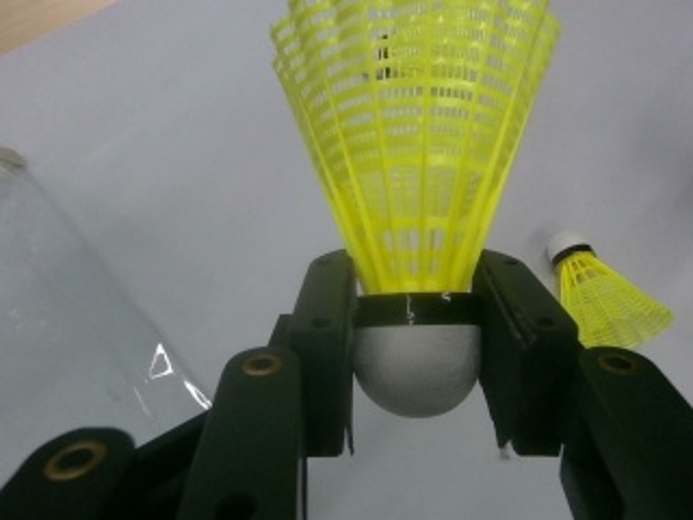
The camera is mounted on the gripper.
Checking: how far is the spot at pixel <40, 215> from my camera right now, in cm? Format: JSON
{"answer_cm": 28.3}
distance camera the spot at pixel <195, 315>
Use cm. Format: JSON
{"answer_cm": 27.4}
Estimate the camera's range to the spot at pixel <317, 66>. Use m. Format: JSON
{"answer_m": 0.090}
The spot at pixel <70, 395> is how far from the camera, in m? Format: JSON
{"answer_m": 0.251}
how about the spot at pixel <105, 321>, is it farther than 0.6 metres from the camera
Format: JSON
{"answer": false}
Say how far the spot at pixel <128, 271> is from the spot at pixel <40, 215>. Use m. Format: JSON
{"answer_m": 0.063}
